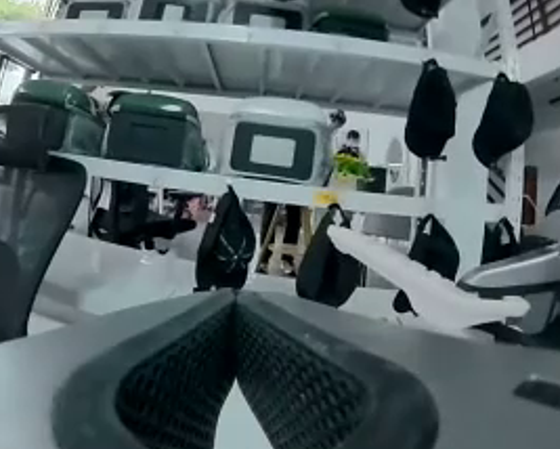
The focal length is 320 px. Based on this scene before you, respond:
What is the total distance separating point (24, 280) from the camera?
58.3 centimetres

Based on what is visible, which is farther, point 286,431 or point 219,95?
point 219,95

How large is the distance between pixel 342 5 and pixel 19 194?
4.608 feet

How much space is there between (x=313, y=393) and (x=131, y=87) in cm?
152.0

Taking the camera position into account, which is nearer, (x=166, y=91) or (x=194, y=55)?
(x=194, y=55)

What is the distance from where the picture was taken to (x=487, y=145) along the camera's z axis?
2.591ft

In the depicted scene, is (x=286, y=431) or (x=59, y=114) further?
(x=59, y=114)

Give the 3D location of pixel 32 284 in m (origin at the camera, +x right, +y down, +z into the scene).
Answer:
(-0.529, 0.161, 0.585)

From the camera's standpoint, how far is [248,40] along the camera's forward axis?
2.410ft

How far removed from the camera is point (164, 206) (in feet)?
5.594

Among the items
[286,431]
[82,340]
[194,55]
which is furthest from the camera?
[194,55]

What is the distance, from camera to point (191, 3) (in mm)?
822

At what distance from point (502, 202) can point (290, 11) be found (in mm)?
895

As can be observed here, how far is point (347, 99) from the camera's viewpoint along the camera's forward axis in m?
1.309

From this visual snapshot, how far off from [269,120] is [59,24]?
72.1 centimetres

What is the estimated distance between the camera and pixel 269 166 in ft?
2.792

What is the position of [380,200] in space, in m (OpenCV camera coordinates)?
(0.256, -0.055, 0.809)

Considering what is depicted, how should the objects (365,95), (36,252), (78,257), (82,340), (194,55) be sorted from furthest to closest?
(365,95) > (78,257) > (194,55) > (36,252) > (82,340)

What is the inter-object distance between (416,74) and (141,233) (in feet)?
4.790

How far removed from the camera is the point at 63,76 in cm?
121.7

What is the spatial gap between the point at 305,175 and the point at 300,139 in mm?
98

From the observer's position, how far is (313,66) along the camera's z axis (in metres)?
0.948

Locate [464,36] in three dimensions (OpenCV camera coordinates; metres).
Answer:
(0.776, -0.700, 1.063)
